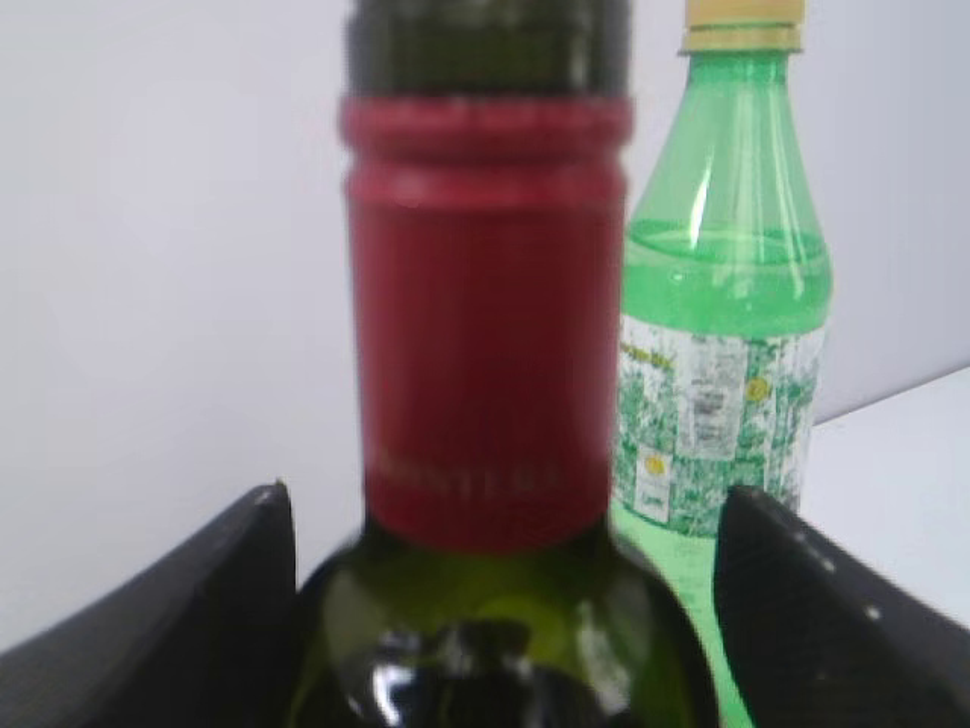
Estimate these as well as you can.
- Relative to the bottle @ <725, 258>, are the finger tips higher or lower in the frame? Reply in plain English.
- In the frame, the finger tips appear lower than the bottle @ <725, 258>.
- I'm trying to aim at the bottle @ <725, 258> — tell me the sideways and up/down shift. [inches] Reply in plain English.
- For a straight-on approach to the bottle @ <725, 258>, shift the end effector 2.3 inches to the right and 1.1 inches up.
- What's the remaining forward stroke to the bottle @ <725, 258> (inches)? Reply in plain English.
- The gripper's remaining advance to be level with the bottle @ <725, 258> is 3.4 inches.
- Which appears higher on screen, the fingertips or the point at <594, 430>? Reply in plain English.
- In the image, the point at <594, 430> appears higher than the fingertips.
